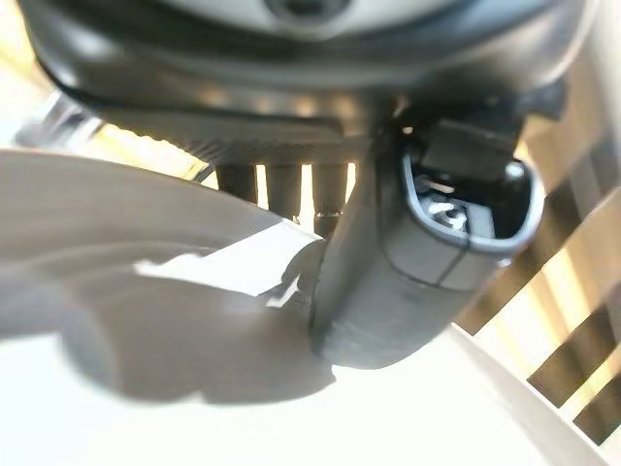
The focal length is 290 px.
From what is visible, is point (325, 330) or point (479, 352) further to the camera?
point (479, 352)

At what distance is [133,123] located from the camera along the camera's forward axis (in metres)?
0.061

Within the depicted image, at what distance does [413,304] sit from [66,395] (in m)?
0.092

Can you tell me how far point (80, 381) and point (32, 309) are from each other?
0.95 inches

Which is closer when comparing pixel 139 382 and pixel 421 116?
pixel 421 116

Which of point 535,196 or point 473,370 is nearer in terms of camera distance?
point 535,196

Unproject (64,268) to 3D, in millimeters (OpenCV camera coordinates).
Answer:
(-79, 7, 89)

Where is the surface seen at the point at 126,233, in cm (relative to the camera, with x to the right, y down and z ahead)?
(-6.7, -0.4, 10.0)

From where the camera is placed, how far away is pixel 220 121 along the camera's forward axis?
0.061 m

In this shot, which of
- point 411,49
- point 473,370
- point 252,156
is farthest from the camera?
point 473,370

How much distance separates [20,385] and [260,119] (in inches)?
3.44

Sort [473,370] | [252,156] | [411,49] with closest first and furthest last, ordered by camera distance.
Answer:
[411,49] < [252,156] < [473,370]

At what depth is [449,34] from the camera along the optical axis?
0.136 ft

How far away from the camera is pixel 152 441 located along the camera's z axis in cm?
8.0

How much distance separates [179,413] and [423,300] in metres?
0.077

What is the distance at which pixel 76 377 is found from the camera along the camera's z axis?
8.0cm

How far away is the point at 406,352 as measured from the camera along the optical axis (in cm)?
8.2

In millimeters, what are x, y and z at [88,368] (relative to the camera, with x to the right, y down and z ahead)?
(-66, 35, 82)

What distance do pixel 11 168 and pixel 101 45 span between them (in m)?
0.071

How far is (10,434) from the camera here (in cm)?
6.5

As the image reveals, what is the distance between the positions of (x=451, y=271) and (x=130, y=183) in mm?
107

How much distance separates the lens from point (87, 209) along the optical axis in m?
0.096

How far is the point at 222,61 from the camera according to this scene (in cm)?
4.7
